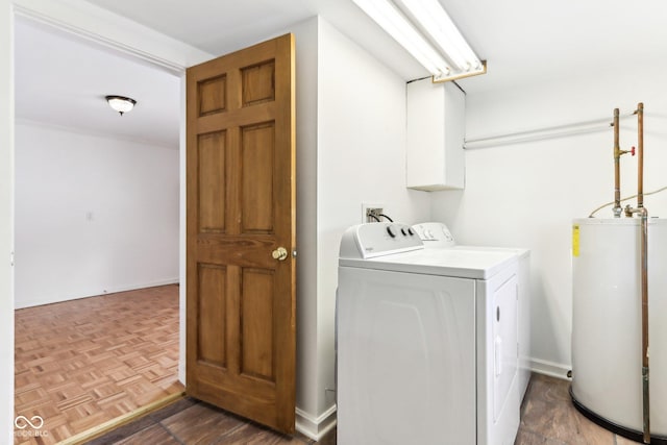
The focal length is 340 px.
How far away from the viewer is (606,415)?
1.87m

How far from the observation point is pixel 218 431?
5.95 feet

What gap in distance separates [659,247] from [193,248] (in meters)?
2.56

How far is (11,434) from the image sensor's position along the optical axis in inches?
57.7

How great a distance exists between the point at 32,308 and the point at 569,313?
575cm

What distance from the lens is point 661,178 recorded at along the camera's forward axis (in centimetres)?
218

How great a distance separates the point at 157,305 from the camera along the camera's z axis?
14.4 ft

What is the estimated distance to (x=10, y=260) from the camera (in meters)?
1.49

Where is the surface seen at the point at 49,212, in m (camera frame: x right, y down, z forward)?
(-3.75, -0.14, 4.49)

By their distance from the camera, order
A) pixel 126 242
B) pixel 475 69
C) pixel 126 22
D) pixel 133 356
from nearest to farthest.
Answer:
pixel 126 22, pixel 475 69, pixel 133 356, pixel 126 242

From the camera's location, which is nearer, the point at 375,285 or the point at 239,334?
the point at 375,285

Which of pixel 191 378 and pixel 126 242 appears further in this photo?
pixel 126 242

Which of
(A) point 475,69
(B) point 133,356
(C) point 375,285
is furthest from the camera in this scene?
(B) point 133,356

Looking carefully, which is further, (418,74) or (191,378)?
(418,74)

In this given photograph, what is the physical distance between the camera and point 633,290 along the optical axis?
179cm

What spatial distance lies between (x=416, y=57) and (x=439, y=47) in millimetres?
158

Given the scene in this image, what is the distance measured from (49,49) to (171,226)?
3745 millimetres

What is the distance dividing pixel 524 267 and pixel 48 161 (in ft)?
18.4

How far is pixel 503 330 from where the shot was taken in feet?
4.85

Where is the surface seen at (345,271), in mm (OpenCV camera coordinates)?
(55, 225, 1559)

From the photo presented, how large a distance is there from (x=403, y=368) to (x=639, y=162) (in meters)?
1.80

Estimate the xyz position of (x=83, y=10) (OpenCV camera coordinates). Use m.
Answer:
(-1.24, -1.05, 1.69)

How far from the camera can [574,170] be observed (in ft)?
8.02
